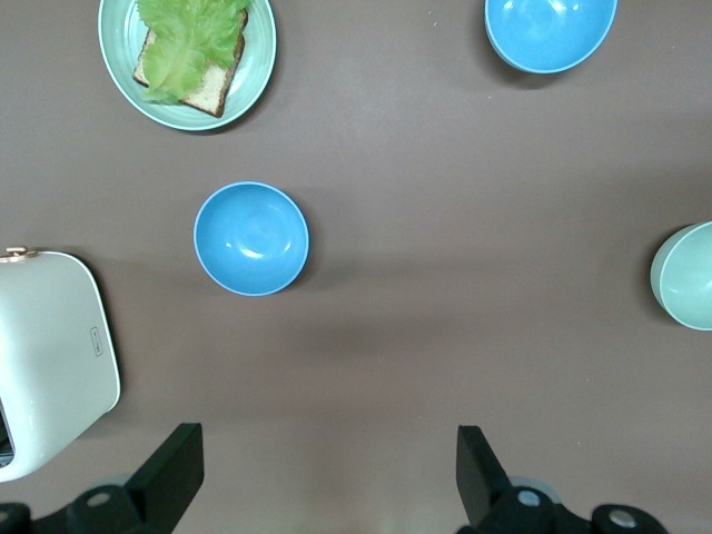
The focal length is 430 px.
How far left/right must the TCP travel to sit in line with the white toaster at (50, 357)? (Unit: mm) Answer: left 329mm
What's the distance from my viewpoint to the white toaster at (50, 357)? (Unit: mm) Answer: approx. 468mm
